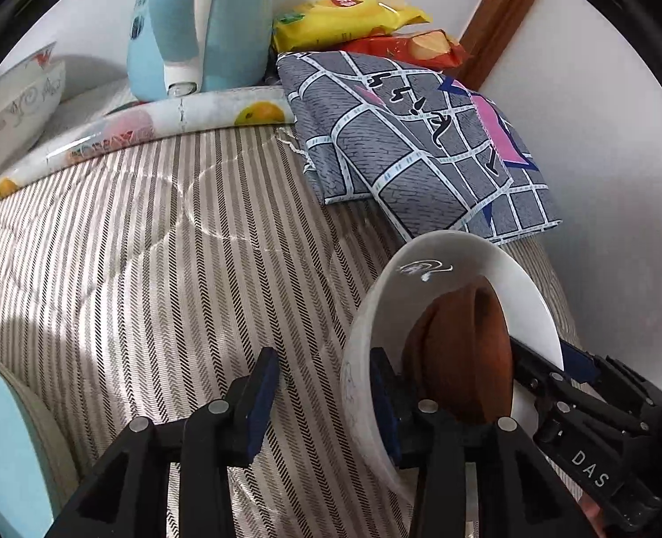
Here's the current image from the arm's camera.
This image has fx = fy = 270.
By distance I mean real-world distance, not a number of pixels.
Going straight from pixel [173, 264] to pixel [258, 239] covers 5.0 centimetres.
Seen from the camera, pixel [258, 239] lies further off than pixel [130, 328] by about 4.4 centimetres.
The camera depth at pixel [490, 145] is 20.9 centimetres.
